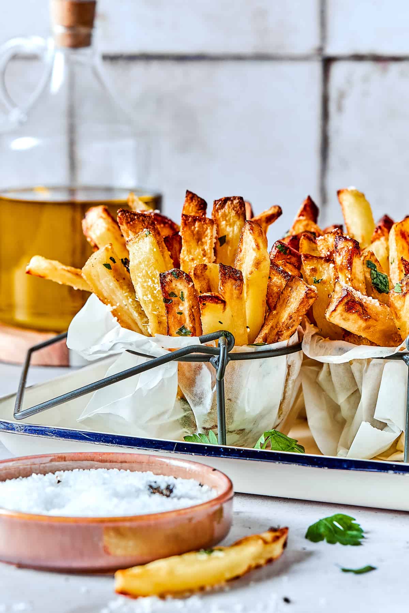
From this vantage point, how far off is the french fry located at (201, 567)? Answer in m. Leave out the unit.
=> 0.474
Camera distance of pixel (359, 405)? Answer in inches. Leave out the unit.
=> 24.2
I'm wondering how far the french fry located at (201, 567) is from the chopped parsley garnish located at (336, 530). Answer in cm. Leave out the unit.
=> 8.8
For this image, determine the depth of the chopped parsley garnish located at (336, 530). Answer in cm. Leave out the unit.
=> 53.7
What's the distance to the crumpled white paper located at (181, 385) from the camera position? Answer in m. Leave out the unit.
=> 0.613
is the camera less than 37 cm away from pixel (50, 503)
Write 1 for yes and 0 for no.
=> 0
